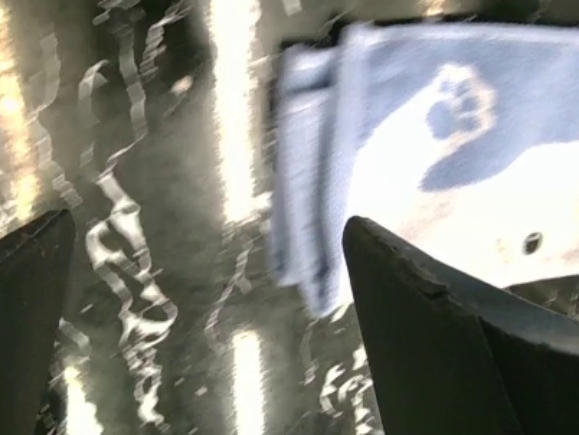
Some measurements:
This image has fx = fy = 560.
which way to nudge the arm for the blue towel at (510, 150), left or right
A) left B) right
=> B
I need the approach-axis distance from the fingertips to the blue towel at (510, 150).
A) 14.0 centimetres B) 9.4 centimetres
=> B
